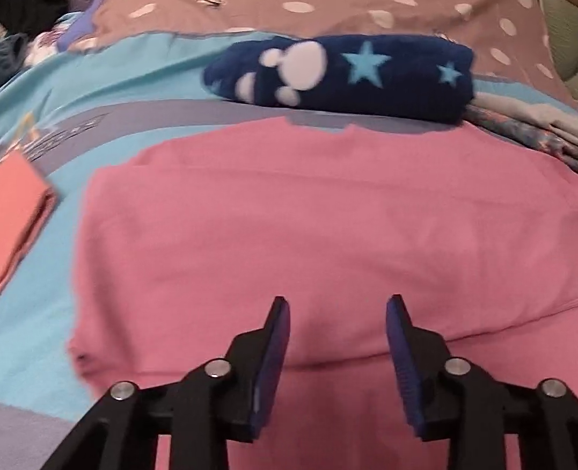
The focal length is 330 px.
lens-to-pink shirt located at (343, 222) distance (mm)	203
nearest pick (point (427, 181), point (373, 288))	point (373, 288)
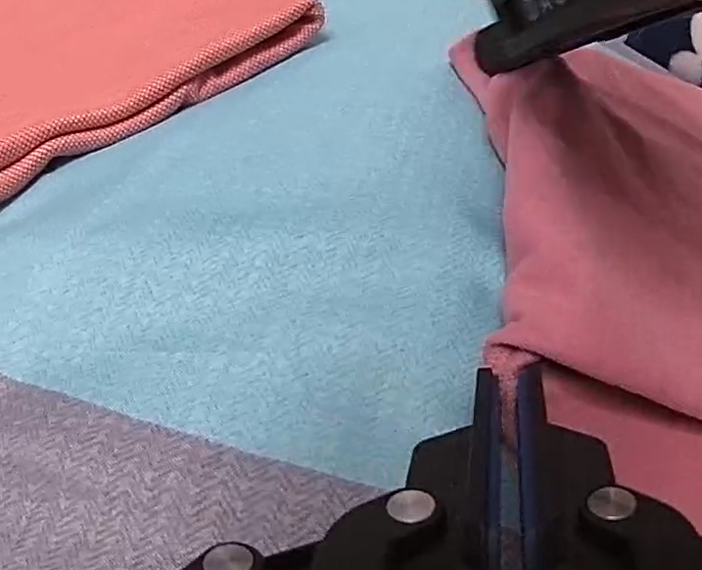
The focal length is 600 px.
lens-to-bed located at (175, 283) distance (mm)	152
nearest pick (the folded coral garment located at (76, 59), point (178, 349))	point (178, 349)
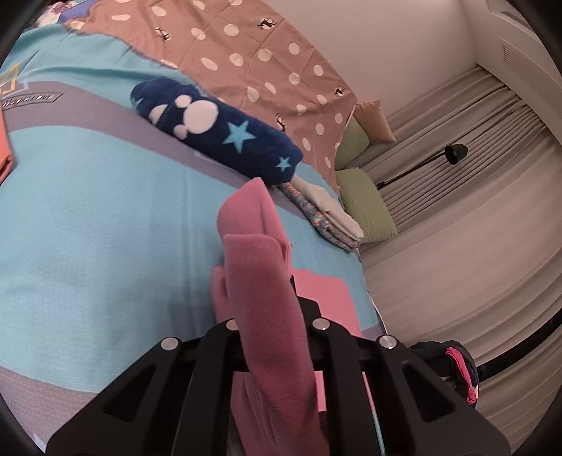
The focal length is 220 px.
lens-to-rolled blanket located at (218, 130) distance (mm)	339
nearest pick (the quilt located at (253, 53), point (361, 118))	quilt located at (253, 53)
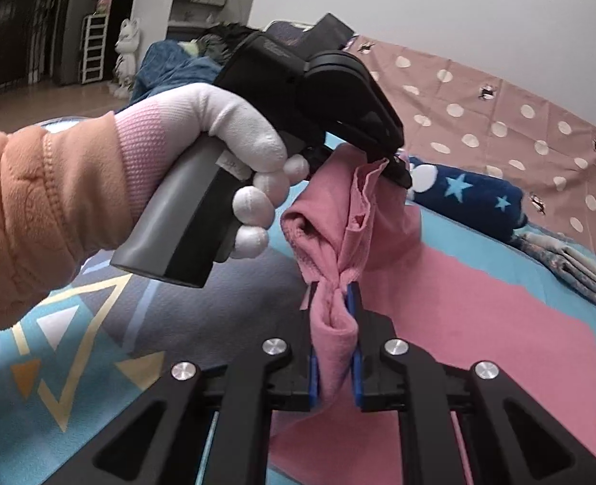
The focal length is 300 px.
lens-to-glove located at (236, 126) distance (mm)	131
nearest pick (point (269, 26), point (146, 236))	point (146, 236)
